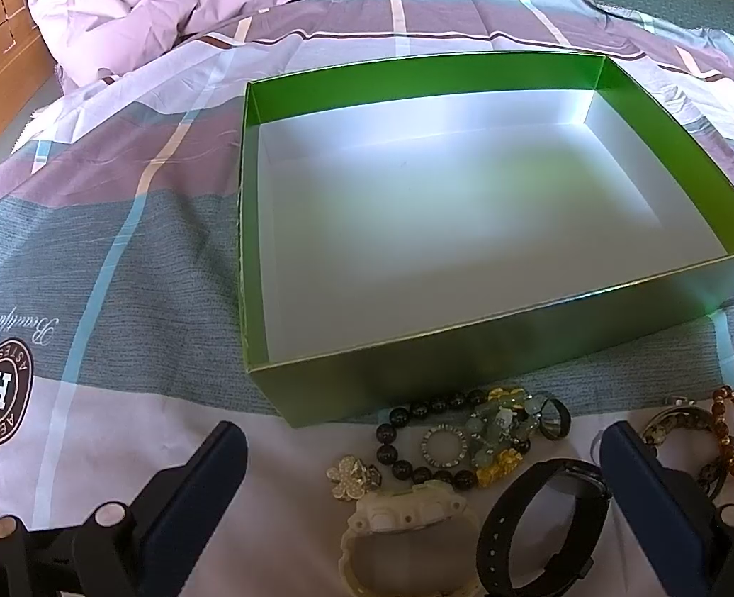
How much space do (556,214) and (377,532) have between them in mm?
223

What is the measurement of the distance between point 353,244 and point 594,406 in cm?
16.6

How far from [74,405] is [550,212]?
1.083 ft

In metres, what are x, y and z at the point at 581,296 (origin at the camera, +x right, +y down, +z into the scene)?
(0.081, -0.001, 0.151)

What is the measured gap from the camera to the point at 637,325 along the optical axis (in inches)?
7.63

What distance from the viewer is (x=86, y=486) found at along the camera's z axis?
0.625 feet

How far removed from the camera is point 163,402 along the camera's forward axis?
0.707 feet

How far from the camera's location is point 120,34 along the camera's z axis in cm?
37.6

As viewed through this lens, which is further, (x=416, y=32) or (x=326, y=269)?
(x=416, y=32)

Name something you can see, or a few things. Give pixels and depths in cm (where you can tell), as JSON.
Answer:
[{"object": "small ring", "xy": [442, 444]}, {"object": "cream watch", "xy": [400, 548], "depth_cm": 17.0}, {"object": "flower brooch", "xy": [350, 475], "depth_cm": 18.9}, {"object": "black watch", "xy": [538, 534], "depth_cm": 16.7}, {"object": "open green box", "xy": [492, 358], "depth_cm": 18.0}, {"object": "black bead bracelet", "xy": [400, 439]}]

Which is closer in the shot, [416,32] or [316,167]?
[316,167]

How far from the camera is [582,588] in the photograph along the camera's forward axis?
0.487 ft

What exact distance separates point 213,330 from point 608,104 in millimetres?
328

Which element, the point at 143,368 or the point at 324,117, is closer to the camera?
the point at 143,368

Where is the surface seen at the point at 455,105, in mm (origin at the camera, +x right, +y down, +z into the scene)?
(62, -143, 295)

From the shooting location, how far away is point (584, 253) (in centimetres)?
24.9

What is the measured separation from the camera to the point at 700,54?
1.350 feet

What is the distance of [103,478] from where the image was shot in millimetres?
193
